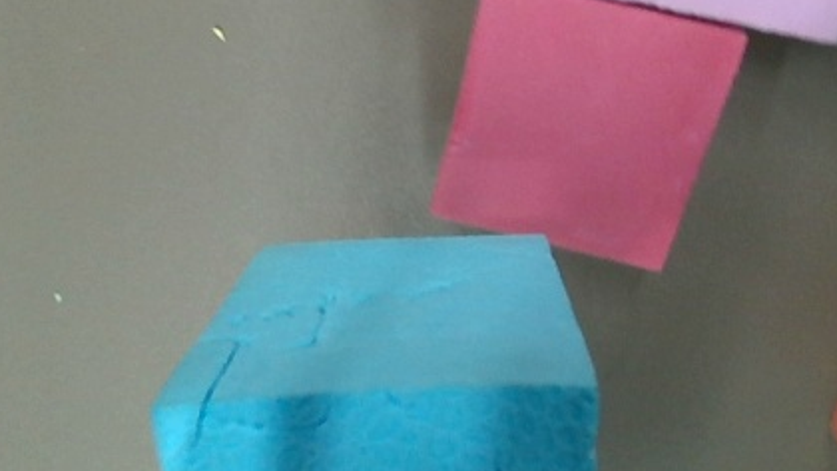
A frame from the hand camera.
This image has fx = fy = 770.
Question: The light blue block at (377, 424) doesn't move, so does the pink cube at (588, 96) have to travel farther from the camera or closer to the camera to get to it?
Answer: closer

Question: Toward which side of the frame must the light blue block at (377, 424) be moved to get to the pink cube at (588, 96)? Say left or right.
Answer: right

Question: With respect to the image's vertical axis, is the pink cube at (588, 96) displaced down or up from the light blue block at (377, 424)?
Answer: up

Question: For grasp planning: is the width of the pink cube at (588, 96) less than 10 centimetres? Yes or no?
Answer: yes

